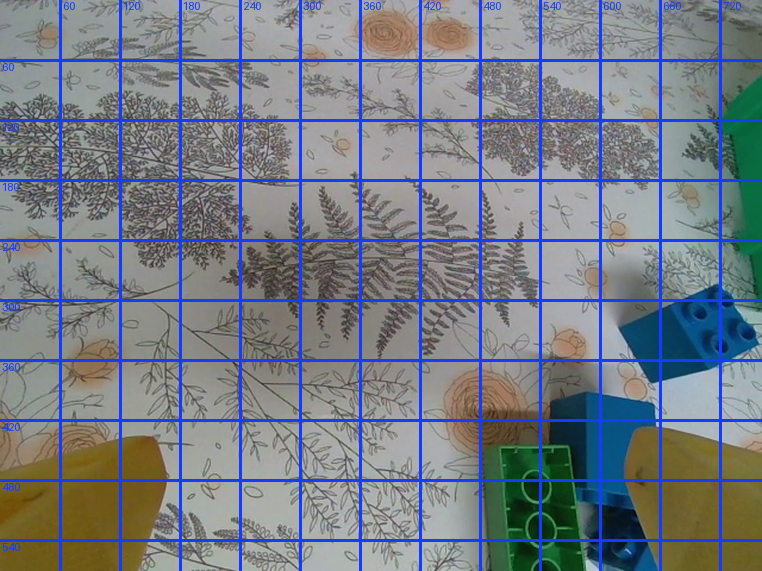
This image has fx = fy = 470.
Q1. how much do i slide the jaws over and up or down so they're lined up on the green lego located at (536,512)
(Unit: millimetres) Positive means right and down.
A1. (+59, +92)

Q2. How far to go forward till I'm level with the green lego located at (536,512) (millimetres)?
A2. 58

